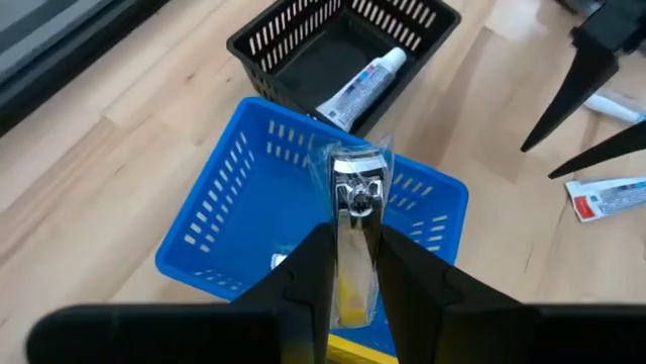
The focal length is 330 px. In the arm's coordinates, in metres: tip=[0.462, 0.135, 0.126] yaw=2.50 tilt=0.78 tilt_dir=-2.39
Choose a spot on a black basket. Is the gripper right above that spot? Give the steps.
Black basket: pixel (343, 46)
Spot straight below the gripper: (355, 242)
Offset right in the image ≈ 0.026 m, ignoring height (the point only appears left of the landing spot because of the viewpoint)
Offset up in the image ≈ 0.212 m
Image right, in the arm's axes = (cos(yaw), sin(yaw)) = (cos(2.50), sin(2.50)) = (-0.801, 0.598)
Image up, in the arm's axes = (-sin(yaw), cos(yaw)) = (-0.598, -0.801)
Move = offset right × image right + offset up × image up = 0.026 × (-0.801, 0.598) + 0.212 × (-0.598, -0.801) = (-0.148, -0.154) m
Goal = tip + move = (0.462, 0.135) + (-0.148, -0.154) = (0.314, -0.019) m
Length of the move = √((-0.148)² + (-0.154)²) = 0.214 m
Lined up (within 0.02 m)? 0.214 ≥ 0.02, so no
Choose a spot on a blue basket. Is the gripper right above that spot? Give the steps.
Blue basket: pixel (252, 218)
Spot straight below the gripper: (355, 242)
Offset right in the image ≈ -0.042 m
Offset up in the image ≈ 0.046 m
Image right, in the arm's axes = (cos(yaw), sin(yaw)) = (cos(2.50), sin(2.50)) = (-0.801, 0.598)
Image up, in the arm's axes = (-sin(yaw), cos(yaw)) = (-0.598, -0.801)
Move = offset right × image right + offset up × image up = -0.042 × (-0.801, 0.598) + 0.046 × (-0.598, -0.801) = (0.006, -0.062) m
Goal = tip + move = (0.462, 0.135) + (0.006, -0.062) = (0.468, 0.073) m
Length of the move = √(0.006² + (-0.062)²) = 0.062 m
Lined up (within 0.02 m)? 0.062 ≥ 0.02, so no
